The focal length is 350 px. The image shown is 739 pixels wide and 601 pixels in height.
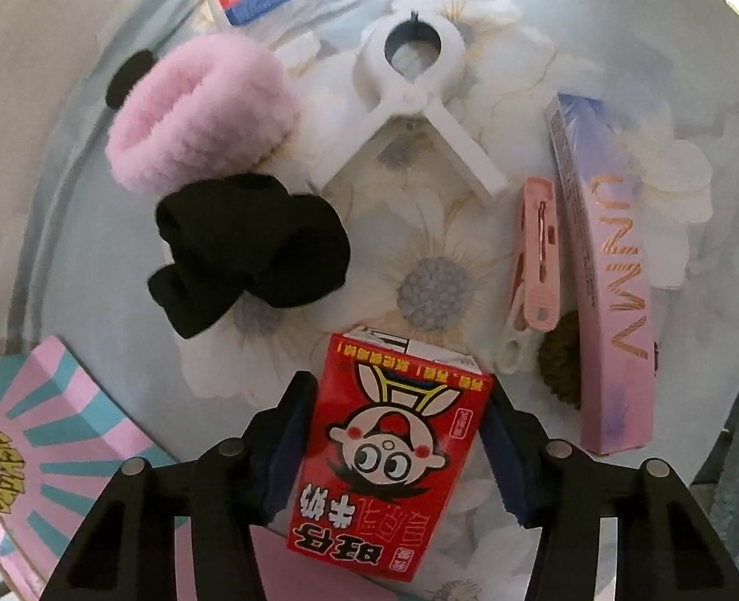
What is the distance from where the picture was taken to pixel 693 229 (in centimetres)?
10.5

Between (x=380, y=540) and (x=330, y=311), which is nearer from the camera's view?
(x=380, y=540)

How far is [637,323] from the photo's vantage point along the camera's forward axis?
99mm

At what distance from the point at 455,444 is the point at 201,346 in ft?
0.371

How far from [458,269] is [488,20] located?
126 mm

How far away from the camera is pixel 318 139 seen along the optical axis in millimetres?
131

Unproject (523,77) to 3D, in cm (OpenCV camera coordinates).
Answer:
(6.7, -10.1, 12.4)

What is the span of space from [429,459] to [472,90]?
0.142 metres

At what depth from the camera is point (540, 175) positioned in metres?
0.123

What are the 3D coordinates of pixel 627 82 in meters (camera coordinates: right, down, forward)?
(0.126, -0.111, 0.116)

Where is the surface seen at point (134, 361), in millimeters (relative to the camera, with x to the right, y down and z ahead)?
(-123, 30, 152)

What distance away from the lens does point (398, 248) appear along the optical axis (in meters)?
0.127

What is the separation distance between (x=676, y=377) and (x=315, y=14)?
23.6 centimetres

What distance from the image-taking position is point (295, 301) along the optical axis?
127mm

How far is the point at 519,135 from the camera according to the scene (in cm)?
12.5

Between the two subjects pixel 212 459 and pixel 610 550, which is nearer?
pixel 212 459

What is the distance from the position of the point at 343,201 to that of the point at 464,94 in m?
0.070

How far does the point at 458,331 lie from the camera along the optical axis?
12.3 centimetres

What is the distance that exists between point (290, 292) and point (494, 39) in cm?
14.7

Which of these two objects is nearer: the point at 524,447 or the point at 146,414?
the point at 524,447

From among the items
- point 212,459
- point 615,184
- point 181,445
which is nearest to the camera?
point 212,459

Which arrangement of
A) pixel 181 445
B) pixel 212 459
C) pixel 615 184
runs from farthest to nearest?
pixel 181 445
pixel 615 184
pixel 212 459

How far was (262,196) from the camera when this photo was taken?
4.68 inches
